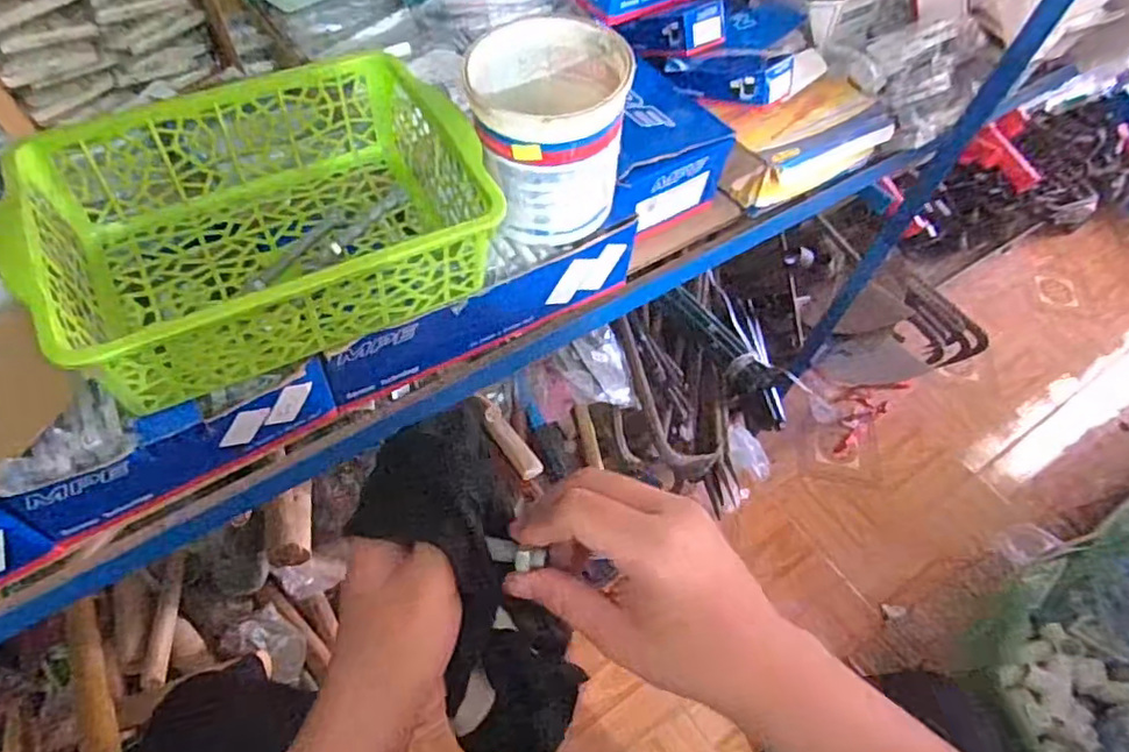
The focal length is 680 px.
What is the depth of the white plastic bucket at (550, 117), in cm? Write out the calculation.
Opposite edges: (550, 14), (550, 247)
Real size ≈ 18.3 cm
Size in the image = 247 − 14 = 233 px
Distance = focal length × real size / size in the image = 680 × 18.3 / 233 = 53.4 cm
